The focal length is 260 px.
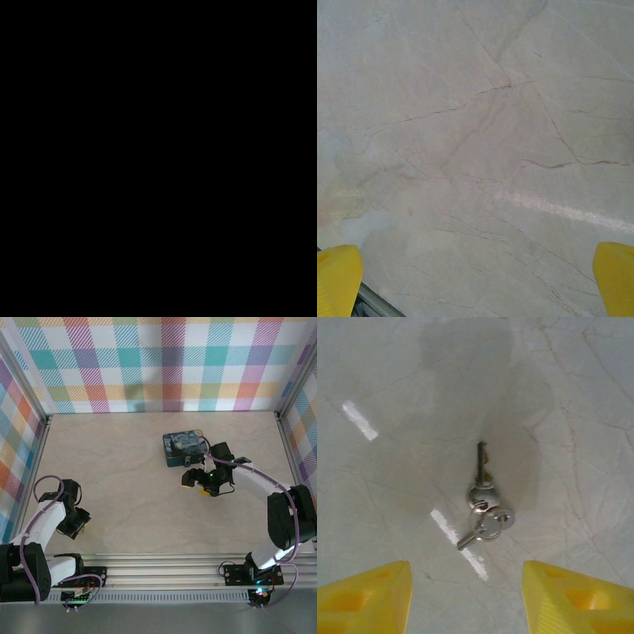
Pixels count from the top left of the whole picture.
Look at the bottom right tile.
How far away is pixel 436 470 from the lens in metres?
0.103

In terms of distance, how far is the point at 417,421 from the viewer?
0.095 metres

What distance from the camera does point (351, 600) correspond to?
71 mm

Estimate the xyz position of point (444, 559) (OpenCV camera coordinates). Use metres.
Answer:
(-0.014, 0.040, 0.121)

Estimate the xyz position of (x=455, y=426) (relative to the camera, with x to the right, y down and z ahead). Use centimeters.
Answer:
(-0.7, -1.8, 9.6)

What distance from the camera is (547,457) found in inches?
4.02

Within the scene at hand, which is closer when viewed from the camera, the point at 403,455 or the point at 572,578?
the point at 572,578

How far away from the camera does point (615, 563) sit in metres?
0.125

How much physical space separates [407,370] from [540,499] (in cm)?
7.2

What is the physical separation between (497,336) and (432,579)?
10.9 cm

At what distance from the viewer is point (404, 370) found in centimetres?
8.7

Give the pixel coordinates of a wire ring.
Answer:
[487,539]

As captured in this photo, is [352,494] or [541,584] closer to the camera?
[541,584]

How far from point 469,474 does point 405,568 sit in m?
0.042

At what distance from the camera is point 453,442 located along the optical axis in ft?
0.322

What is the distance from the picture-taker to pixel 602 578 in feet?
0.422

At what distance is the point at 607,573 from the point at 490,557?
0.058 metres

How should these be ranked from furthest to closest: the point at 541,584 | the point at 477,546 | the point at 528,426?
1. the point at 477,546
2. the point at 528,426
3. the point at 541,584
